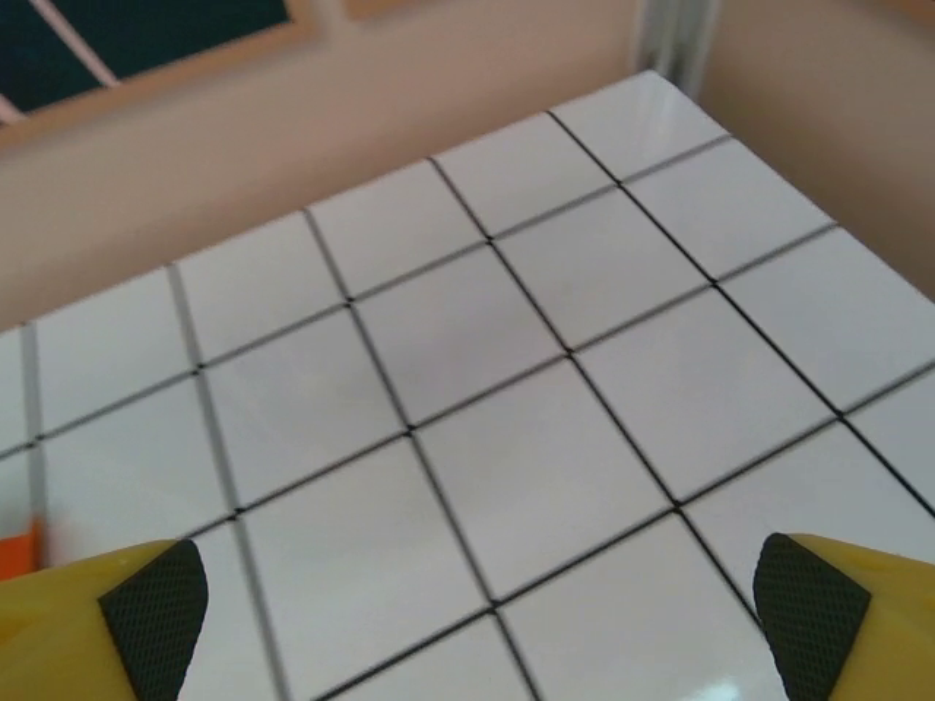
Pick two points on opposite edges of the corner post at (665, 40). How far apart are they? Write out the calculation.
Real size ≈ 5.2 cm
Edge pixels: (640, 34), (707, 50)
Size in the image = √((707 - 640)² + (50 - 34)²) = 69 px
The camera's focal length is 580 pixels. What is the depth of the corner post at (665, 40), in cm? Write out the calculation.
Distance from the camera = focal length × real size / size in the image = 580 × 5.2 / 69 = 43.7 cm
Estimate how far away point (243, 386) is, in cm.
34.2
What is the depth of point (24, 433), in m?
0.340
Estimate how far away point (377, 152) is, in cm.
42.6
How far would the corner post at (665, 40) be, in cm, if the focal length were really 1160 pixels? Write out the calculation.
Distance from the camera = focal length × real size / size in the image = 1160 × 5.2 / 69 = 87.4 cm
